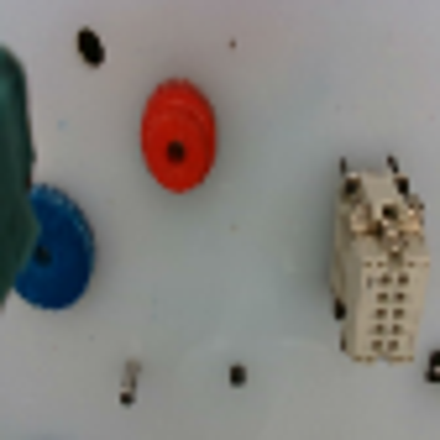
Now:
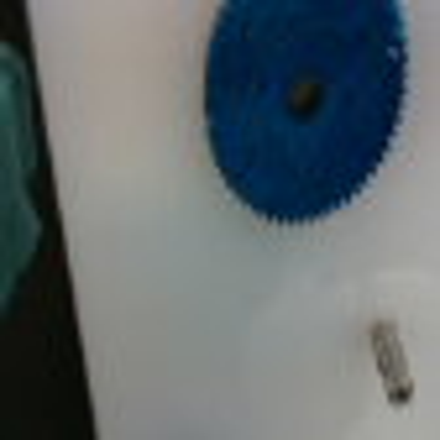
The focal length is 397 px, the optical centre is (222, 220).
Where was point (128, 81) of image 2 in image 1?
out of view
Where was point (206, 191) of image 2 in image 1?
out of view
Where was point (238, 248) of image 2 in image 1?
out of view
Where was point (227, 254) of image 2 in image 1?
out of view
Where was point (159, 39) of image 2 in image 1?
out of view
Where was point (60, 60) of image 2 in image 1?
out of view
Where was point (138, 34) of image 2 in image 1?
out of view
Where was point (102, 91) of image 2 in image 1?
out of view
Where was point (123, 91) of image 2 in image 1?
out of view
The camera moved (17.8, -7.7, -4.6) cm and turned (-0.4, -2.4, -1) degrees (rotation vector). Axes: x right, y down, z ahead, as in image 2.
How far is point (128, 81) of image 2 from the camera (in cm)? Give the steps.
Same point in image 1: out of view, so can't triangulate
Depth by eye ≈ 25.9 cm
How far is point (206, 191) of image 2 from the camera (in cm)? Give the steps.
Same point in image 1: out of view, so can't triangulate
Depth by eye ≈ 28.5 cm
